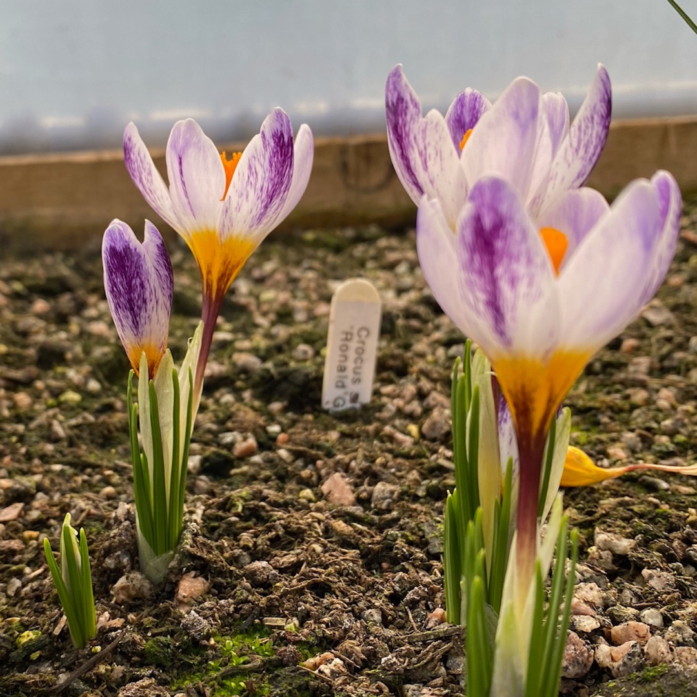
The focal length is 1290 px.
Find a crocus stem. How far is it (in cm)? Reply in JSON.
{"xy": [528, 499], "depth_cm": 23.9}
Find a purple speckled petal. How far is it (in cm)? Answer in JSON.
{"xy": [506, 272], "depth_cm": 21.6}
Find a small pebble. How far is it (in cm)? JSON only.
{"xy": [131, 588], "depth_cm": 31.3}
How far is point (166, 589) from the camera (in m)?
0.315
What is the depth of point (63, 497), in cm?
37.0
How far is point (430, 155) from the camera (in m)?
0.255
